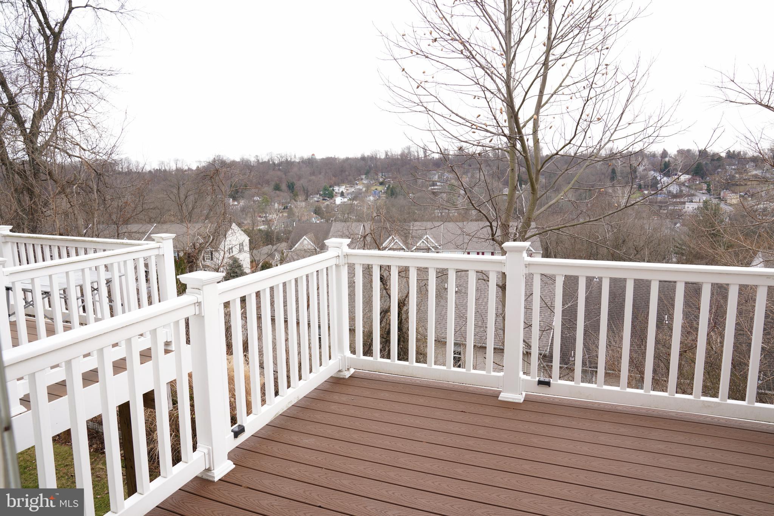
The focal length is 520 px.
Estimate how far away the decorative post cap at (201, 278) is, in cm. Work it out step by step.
Edges: (181, 282), (223, 274)
Real span ≈ 20.3 cm
Span in pixels = √((223 − 181)² + (282 − 274)²) = 43 px
Depth = focal length × real span ÷ span in pixels = 520 × 20.3 ÷ 43 = 245.5 cm
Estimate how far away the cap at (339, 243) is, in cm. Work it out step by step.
Edges: (324, 242), (351, 241)
Real span ≈ 19.1 cm
Span in pixels = √((351 − 324)² + (242 − 241)²) = 27 px
Depth = focal length × real span ÷ span in pixels = 520 × 19.1 ÷ 27 = 367.9 cm
